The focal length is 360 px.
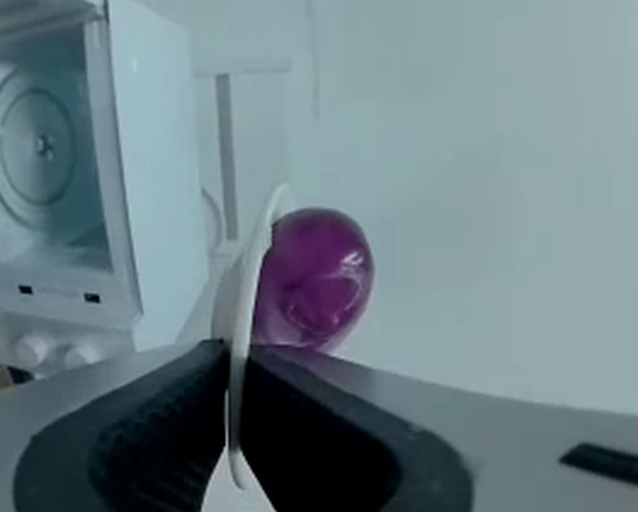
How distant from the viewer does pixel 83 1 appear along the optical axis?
214mm

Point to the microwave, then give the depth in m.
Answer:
(40, 158), 0.406 m

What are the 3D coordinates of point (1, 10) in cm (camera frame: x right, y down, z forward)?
(-26.8, -20.3, 18.9)

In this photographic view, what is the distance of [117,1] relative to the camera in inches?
10.22

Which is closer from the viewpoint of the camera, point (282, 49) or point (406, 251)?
point (282, 49)

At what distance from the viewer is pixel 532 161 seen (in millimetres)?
688

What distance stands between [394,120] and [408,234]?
0.220 m

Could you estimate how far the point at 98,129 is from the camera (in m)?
0.293

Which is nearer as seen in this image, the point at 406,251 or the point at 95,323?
the point at 95,323

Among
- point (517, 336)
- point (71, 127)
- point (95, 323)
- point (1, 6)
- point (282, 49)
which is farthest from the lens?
point (517, 336)

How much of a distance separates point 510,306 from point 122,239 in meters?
0.795

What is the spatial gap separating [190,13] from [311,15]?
0.219 meters

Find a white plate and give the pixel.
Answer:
[246, 340]

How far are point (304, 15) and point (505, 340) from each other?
815 mm

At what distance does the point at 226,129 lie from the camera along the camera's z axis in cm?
58.9

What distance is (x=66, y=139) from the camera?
0.458 m

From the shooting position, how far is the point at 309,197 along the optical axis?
0.678m

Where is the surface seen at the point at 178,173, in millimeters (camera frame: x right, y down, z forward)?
(-194, -112, 473)

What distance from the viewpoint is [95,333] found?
1.171 feet

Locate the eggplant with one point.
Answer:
(314,280)
